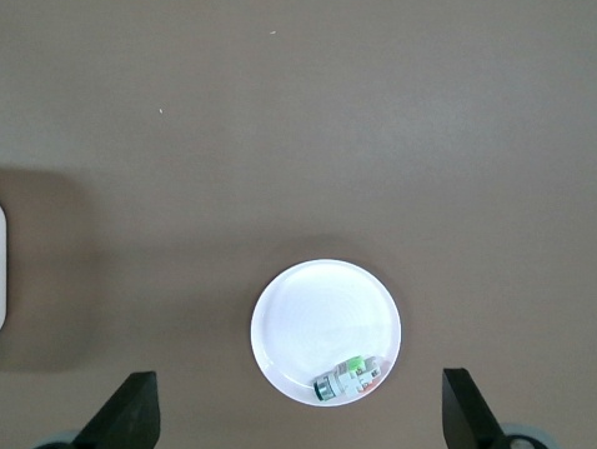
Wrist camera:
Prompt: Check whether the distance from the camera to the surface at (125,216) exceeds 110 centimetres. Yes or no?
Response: No.

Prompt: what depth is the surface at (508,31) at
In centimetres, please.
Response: 55.8 centimetres.

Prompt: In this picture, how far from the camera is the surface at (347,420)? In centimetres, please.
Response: 62.6 centimetres.

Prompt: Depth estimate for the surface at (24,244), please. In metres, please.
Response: 0.632 metres.

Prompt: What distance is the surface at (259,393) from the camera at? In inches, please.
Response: 24.8 inches.

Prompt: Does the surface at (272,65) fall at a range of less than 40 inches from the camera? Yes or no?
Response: Yes.

